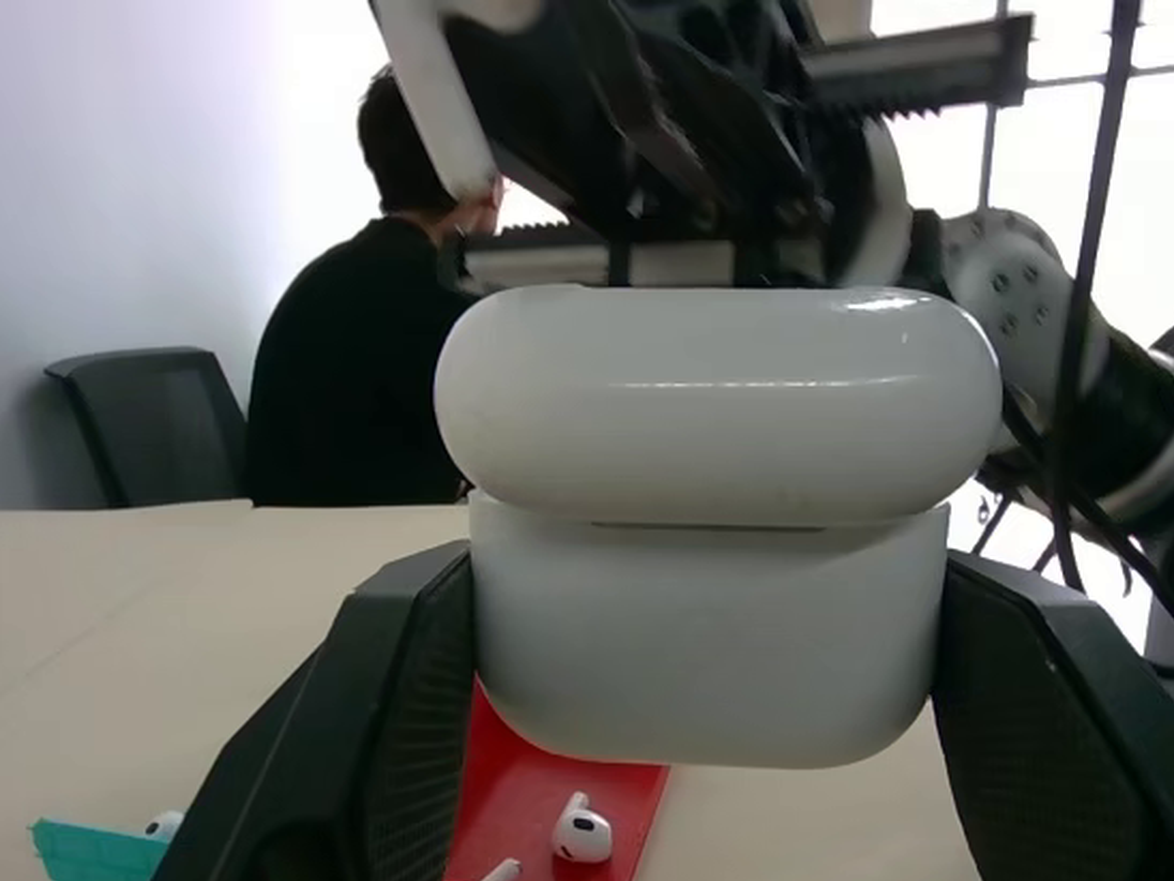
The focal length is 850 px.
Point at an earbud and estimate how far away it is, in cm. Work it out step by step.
Position in the image: (583, 837)
Edge pixels: (555, 828), (609, 828)
Apparent size = 609 - 555 = 54 px
Real size ≈ 1.7 cm
Distance from the camera = focal length · real size / apparent size = 850 · 1.7 / 54 = 26.8 cm
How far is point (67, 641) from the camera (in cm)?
45.1
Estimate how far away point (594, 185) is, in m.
0.120
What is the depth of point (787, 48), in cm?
11.9
